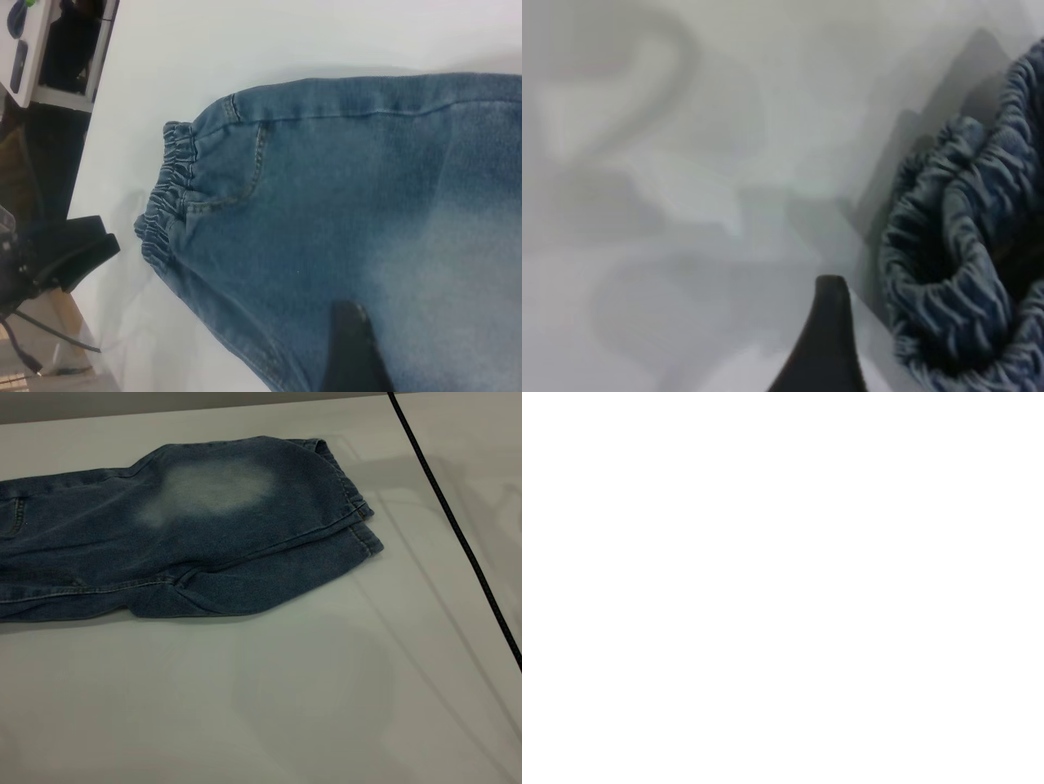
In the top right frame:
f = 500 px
Prompt: Is the waistband at (963, 278) nearer than 10 inches to the camera or not? Write 1 for yes and 0 for no.
Response: 1

Prompt: I need to know if the spot at pixel (661, 227) is closer than 2 inches to the camera. Write 1 for yes and 0 for no.
Response: 0

Prompt: Can you tell me whether the spot at pixel (826, 336) or the spot at pixel (818, 15) is closer to the camera? Answer in a sentence.
Response: Of the two, the spot at pixel (826, 336) and the spot at pixel (818, 15), the one nearest the camera is the spot at pixel (826, 336).

Prompt: So how far away from us is the spot at pixel (707, 288) in this picture in inches? Answer in a sentence.
Response: From the viewpoint of this photo, the spot at pixel (707, 288) is 6.1 inches away.

Prompt: Please give distance of the waistband at (963, 278) from the spot at pixel (863, 313). (in inches) Answer in a sentence.
Response: The 3D distance between the waistband at (963, 278) and the spot at pixel (863, 313) comes to 2.1 inches.

Prompt: Which object lies further away from the lens, the spot at pixel (667, 87) or the spot at pixel (863, 313)? Answer in a sentence.
Response: Comparing the spot at pixel (667, 87) with the spot at pixel (863, 313), the object at greater depth is the spot at pixel (863, 313).

